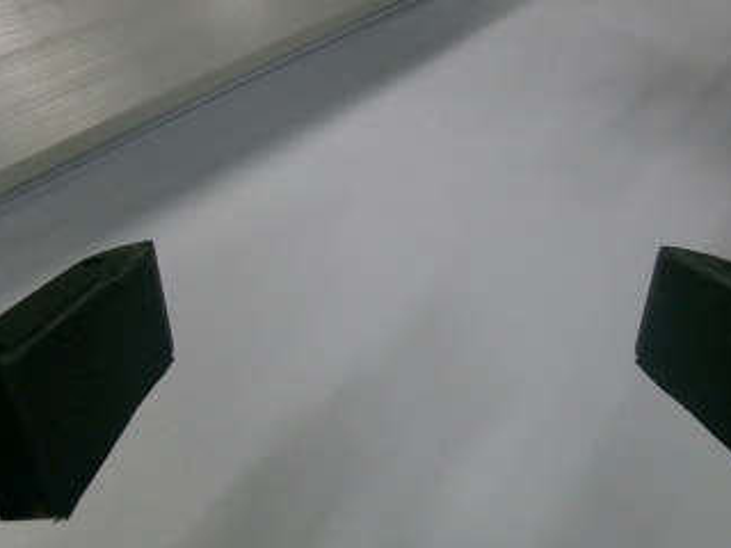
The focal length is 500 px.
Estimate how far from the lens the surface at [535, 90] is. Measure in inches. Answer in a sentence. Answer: The camera is separated from the surface at [535, 90] by 10.5 inches.
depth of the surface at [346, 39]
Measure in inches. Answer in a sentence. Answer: Measured from the camera, the surface at [346, 39] is 10.9 inches away.
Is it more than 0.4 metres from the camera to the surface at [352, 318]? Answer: No.
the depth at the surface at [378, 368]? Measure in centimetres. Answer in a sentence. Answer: The surface at [378, 368] has a depth from the camera of 16.7 centimetres.
